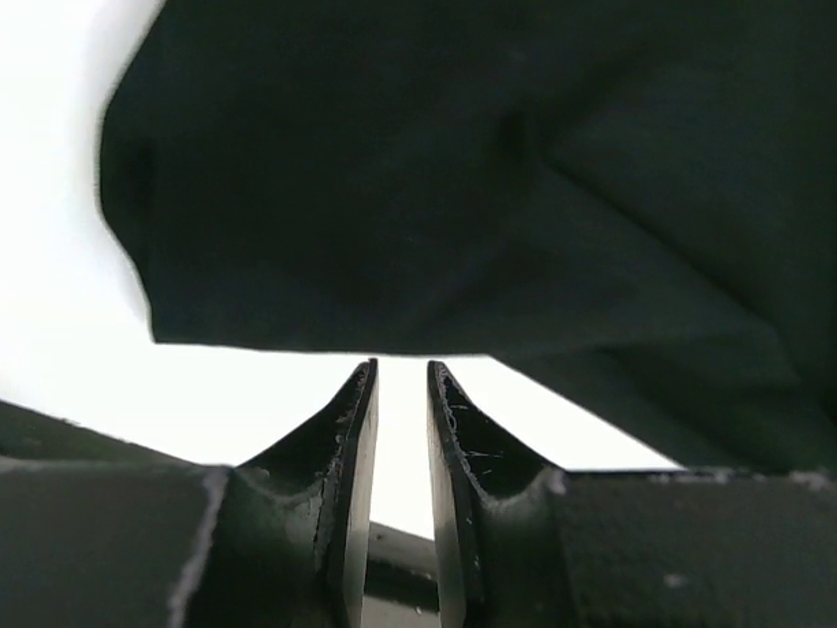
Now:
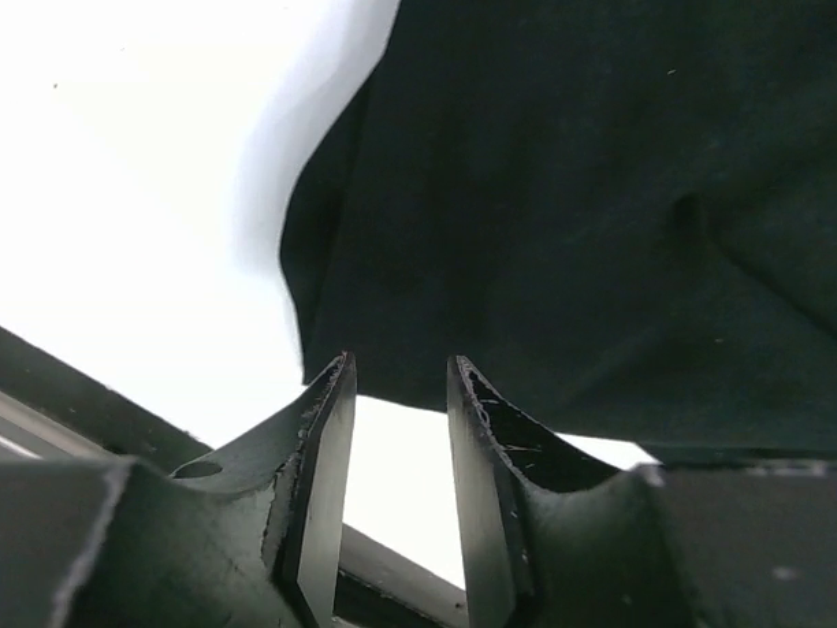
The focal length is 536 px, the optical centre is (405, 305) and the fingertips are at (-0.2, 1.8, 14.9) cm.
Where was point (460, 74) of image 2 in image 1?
[252, 5]
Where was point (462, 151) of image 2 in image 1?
[272, 85]
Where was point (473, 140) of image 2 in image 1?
[280, 73]
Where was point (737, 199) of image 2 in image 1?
[561, 112]
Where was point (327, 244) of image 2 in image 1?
[150, 194]
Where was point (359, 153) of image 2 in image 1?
[161, 96]
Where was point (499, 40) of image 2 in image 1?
out of view
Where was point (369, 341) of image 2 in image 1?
[213, 290]
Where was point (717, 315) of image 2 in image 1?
[550, 227]
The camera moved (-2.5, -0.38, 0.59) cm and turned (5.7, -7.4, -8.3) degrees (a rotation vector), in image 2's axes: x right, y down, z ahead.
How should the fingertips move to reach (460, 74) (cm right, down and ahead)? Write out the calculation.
Match in image 1: (252, 5)
Lens distortion: small
Corrected for the turn = (252, 5) rotated by (-5.7, 7.4, 8.3) degrees = (368, 65)
Parallax in x = 368 - 460 = -92 px
Pixels from centre = 368 - 405 = -37 px
Depth = (focal length * move right - pixels from centre * move ahead) / parallax = (536 * (-2.5) - (-37) * 0.59) / (-92) = (-1340 - (-21.83)) / (-92) = -1318.17 / (-92) = 14.3 cm
Right of the camera = (x - centre x) * depth / focal length = (460 - 405) * 14.3 / 536 = 1.5 cm
Down from the camera = (y - centre y) * depth / focal length = (74 - 305) * 14.3 / 536 = -6.2 cm
Offset = (right, down, depth) - fingertips = (1.5, -6.2, 14.3) - (-0.2, 1.8, 14.9) = (1.7, -8.0, -0.6) cm
Is that point where the fingertips would close? no
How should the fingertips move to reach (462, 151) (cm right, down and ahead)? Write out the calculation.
Match in image 1: (272, 85)
Lens distortion: small
Corrected for the turn = (272, 85) rotated by (-5.7, 7.4, 8.3) degrees = (374, 138)
Parallax in x = 374 - 462 = -88 px
Pixels from centre = 374 - 405 = -31 px
Depth = (focal length * move right - pixels from centre * move ahead) / parallax = (536 * (-2.5) - (-31) * 0.59) / (-88) = (-1340 - (-18.29)) / (-88) = -1321.71 / (-88) = 15.0 cm
Right of the camera = (x - centre x) * depth / focal length = (462 - 405) * 15.0 / 536 = 1.6 cm
Down from the camera = (y - centre y) * depth / focal length = (151 - 305) * 15.0 / 536 = -4.3 cm
Offset = (right, down, depth) - fingertips = (1.6, -4.3, 15.0) - (-0.2, 1.8, 14.9) = (1.8, -6.1, 0.1) cm
Is that point where the fingertips would close? no
